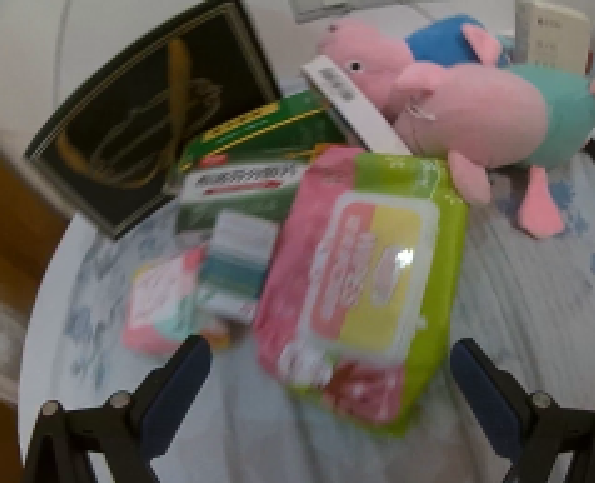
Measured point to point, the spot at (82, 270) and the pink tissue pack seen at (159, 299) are 26.7 centimetres apart.
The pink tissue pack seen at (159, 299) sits 18.5 centimetres from the camera.
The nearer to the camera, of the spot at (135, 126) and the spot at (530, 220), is the spot at (530, 220).
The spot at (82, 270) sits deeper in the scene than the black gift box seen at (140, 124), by 9.2 centimetres.
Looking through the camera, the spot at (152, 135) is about 26.0 centimetres away.
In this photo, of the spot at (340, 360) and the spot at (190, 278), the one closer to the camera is the spot at (340, 360).
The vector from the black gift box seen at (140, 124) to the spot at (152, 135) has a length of 1.8 centimetres.
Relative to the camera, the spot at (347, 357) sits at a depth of 14.4 centimetres.
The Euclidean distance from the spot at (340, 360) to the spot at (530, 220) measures 16.5 centimetres.
